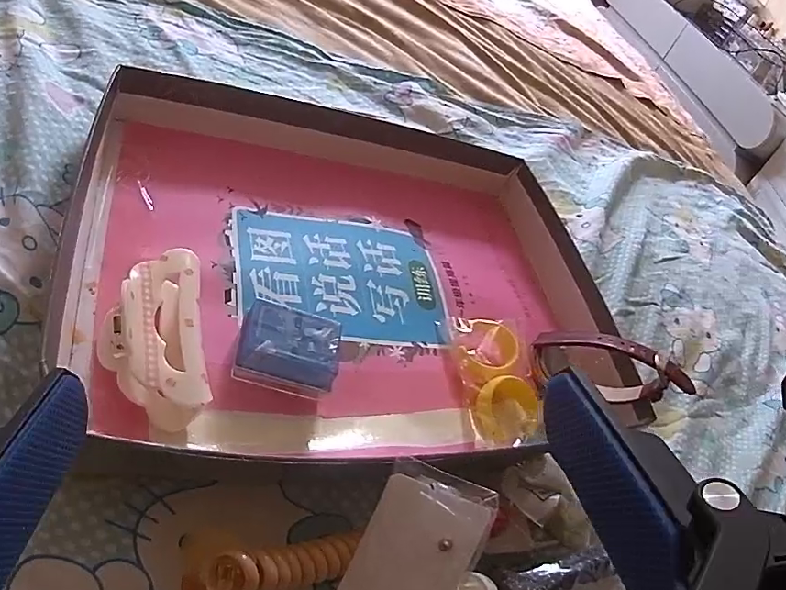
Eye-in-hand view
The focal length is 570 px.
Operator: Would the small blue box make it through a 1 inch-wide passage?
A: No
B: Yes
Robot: A
